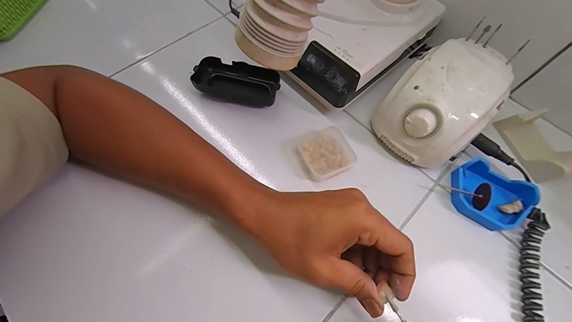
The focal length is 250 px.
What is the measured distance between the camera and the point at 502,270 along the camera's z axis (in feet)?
0.858

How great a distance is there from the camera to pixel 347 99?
0.304 meters

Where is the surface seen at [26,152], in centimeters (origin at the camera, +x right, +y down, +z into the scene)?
(-21.8, -0.7, 21.3)

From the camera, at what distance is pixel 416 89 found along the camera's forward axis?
0.901 ft

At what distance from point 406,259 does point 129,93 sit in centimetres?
30.5

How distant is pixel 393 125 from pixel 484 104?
8.8 cm

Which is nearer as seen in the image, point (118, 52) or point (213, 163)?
point (213, 163)

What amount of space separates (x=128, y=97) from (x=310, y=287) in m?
0.263

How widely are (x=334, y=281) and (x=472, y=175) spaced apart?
22.4 centimetres

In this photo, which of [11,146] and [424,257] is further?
[424,257]

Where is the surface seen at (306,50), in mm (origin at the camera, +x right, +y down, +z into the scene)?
(25, -133, 306)

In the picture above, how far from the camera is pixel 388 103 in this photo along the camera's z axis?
0.967 ft

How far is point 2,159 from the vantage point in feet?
0.654

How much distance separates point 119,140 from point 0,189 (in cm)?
9.1

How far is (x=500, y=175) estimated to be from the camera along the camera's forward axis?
29.1 cm

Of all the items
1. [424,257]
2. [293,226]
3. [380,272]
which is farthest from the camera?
[424,257]

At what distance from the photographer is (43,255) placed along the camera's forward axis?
0.244 m

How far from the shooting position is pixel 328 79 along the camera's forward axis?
0.966 ft

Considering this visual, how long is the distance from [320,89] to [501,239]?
0.259 m

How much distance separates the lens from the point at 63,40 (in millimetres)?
492

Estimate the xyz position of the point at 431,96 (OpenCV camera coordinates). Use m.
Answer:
(0.151, -0.067, 0.264)

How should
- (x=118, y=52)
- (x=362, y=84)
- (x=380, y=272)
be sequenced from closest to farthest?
(x=380, y=272) → (x=362, y=84) → (x=118, y=52)

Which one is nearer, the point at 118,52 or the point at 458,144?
the point at 458,144
